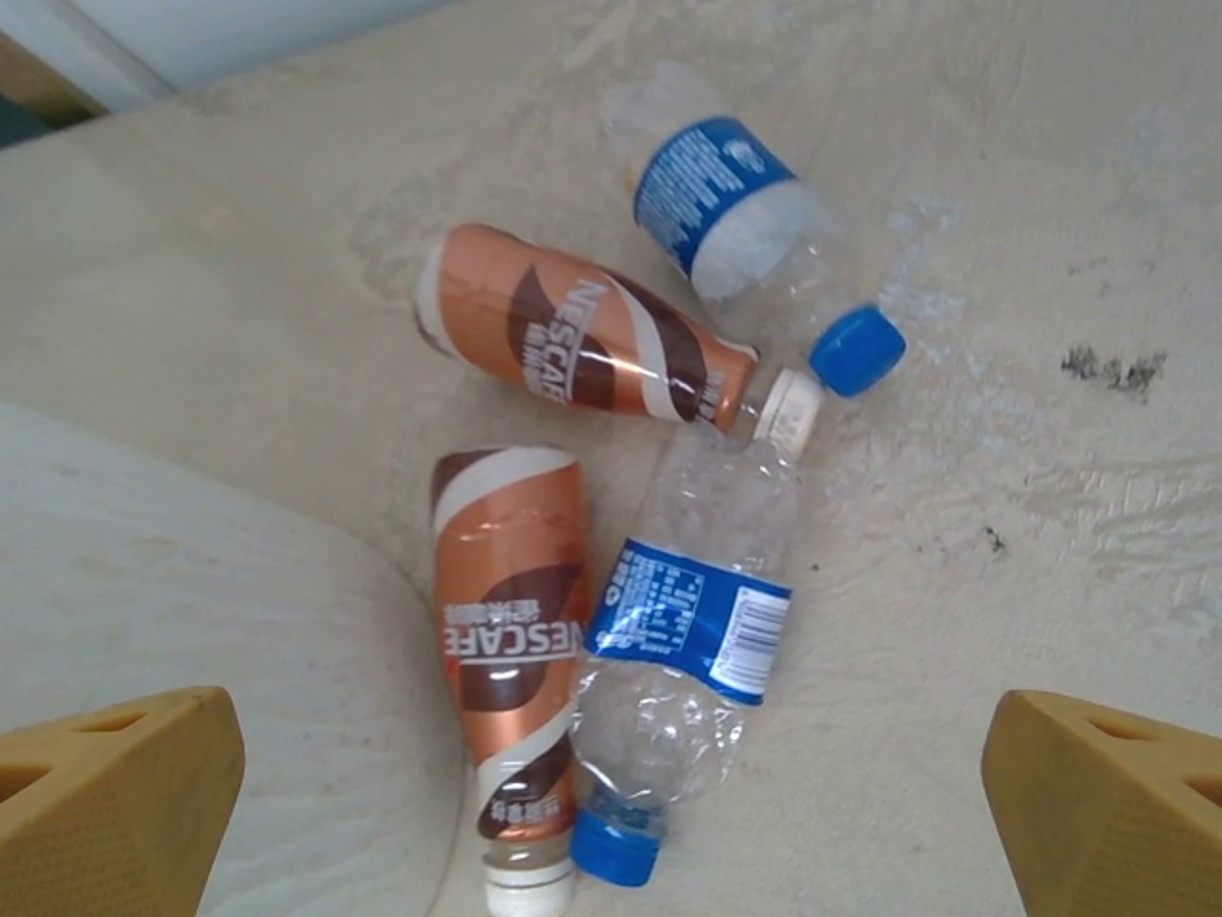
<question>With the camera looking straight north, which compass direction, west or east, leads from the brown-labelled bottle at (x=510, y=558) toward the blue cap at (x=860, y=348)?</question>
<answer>East</answer>
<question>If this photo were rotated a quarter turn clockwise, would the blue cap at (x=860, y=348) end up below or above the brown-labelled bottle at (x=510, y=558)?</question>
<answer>Below</answer>
